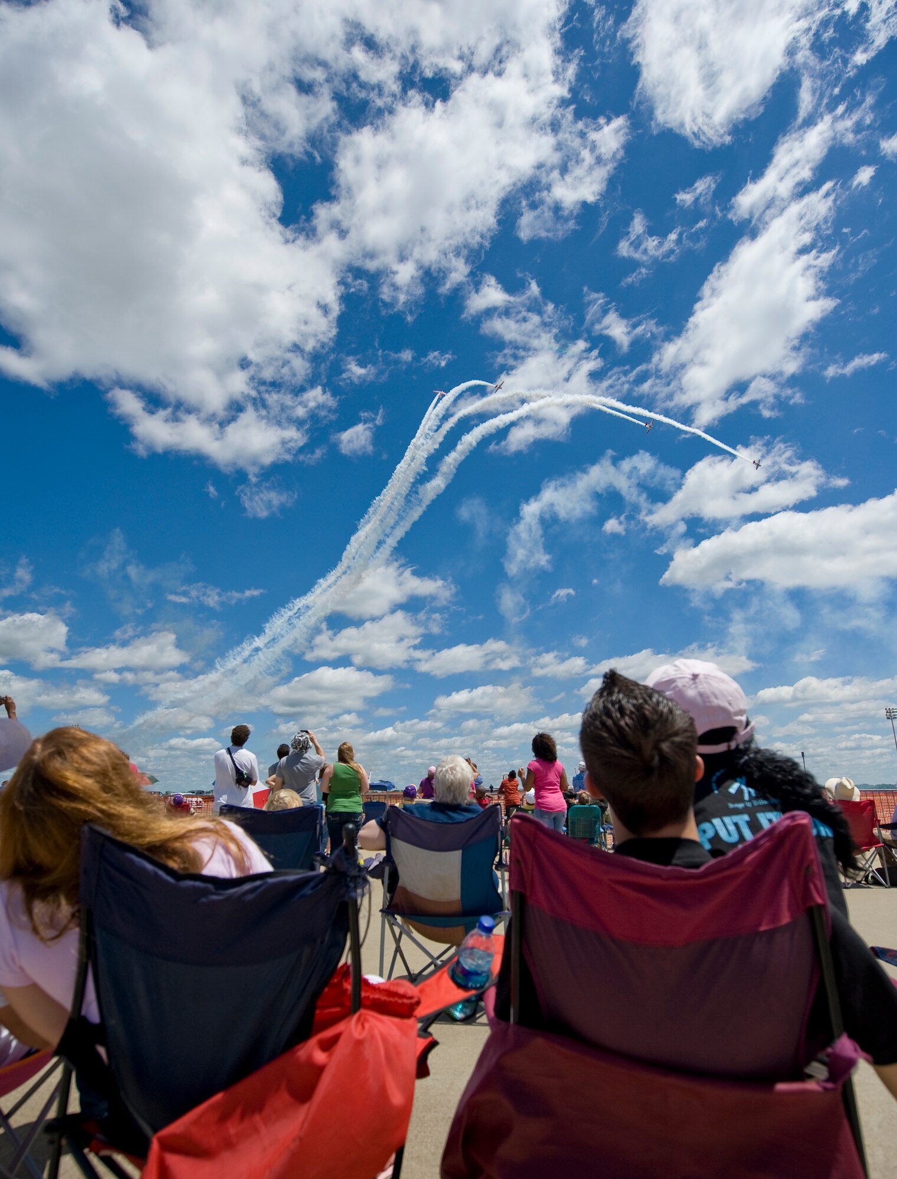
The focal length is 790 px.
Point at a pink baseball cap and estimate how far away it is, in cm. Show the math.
Pixel: (706, 699)
Edges: (667, 664), (749, 738)
Size in pixels = √((749 - 667)² + (738 - 664)²) = 110 px
Actual size ≈ 23.9 cm
Depth = focal length · actual size / size in pixels = 790 · 23.9 / 110 = 171.6 cm
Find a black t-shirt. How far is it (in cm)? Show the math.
Pixel: (751, 818)
Edges: (699, 792), (843, 889)
Size in pixels = √((843 - 699)² + (889 - 792)²) = 174 px
Actual size ≈ 34.2 cm
Depth = focal length · actual size / size in pixels = 790 · 34.2 / 174 = 155.3 cm
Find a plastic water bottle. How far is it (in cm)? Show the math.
Pixel: (475, 957)
Edges: (463, 989), (489, 917)
Size in pixels = √((489 - 463)² + (989 - 917)²) = 77 px
Actual size ≈ 16.5 cm
Depth = focal length · actual size / size in pixels = 790 · 16.5 / 77 = 169.3 cm
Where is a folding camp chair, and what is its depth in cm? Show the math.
Pixel: (438, 882)
Edges: (391, 977), (486, 806)
Size in pixels = √((486 - 391)² + (977 - 806)²) = 196 px
Actual size ≈ 74.3 cm
Depth = focal length · actual size / size in pixels = 790 · 74.3 / 196 = 299.5 cm
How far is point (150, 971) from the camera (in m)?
1.393
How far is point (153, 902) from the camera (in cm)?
137.2
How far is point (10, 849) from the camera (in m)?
1.491
